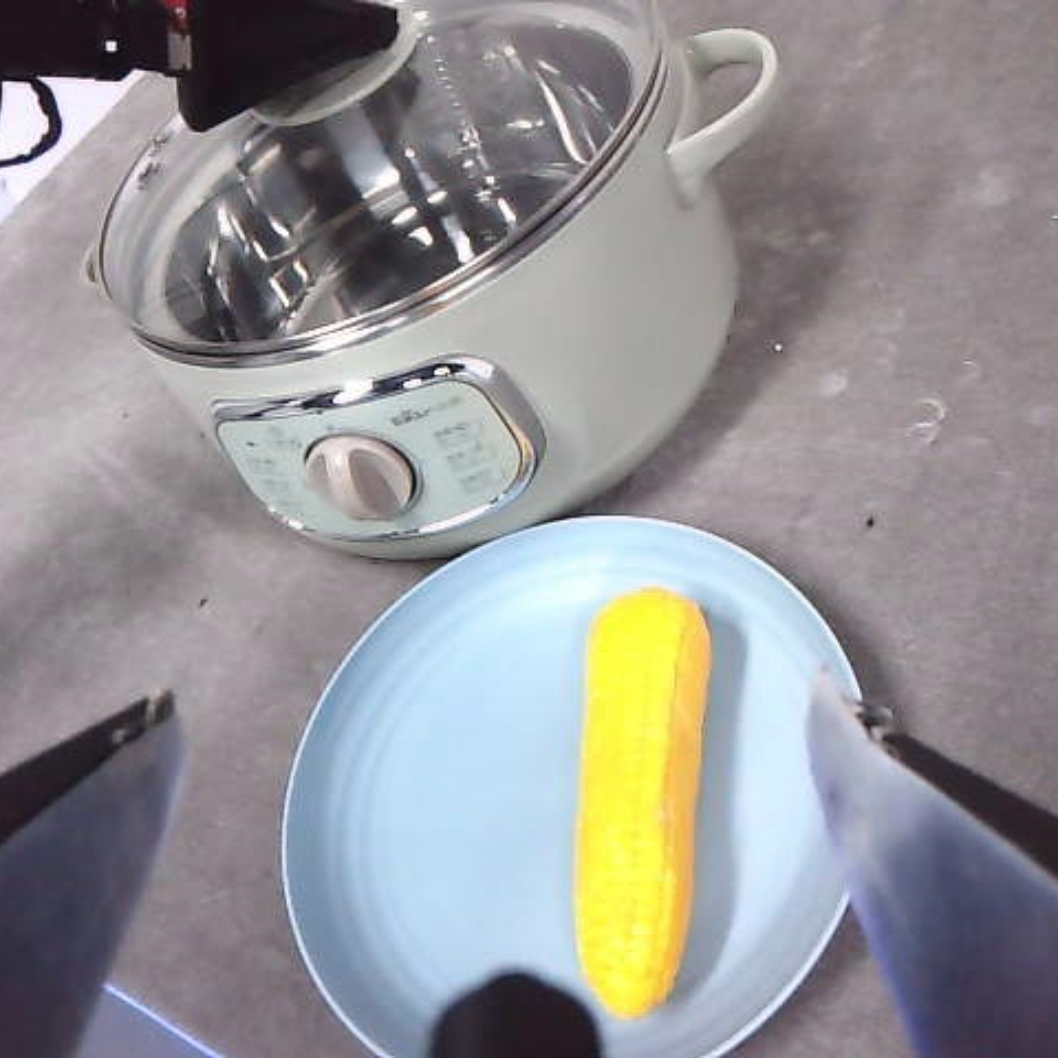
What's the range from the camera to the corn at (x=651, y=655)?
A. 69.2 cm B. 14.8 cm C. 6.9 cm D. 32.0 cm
D
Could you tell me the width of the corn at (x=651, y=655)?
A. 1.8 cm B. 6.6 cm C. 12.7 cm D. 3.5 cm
D
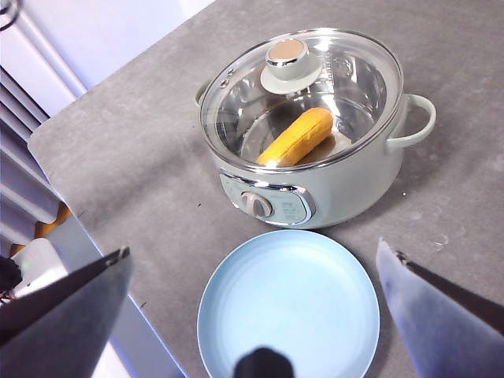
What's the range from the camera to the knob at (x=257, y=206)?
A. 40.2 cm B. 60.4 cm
A
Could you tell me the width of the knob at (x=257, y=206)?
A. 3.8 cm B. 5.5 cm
A
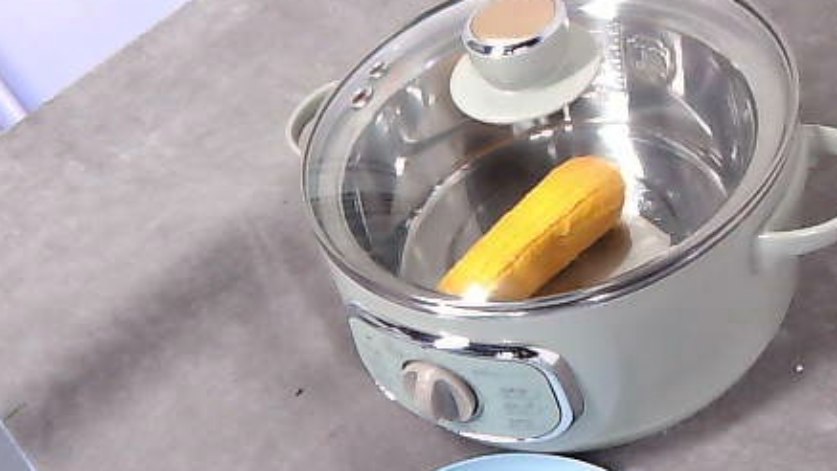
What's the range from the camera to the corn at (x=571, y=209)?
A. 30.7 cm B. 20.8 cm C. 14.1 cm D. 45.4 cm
D
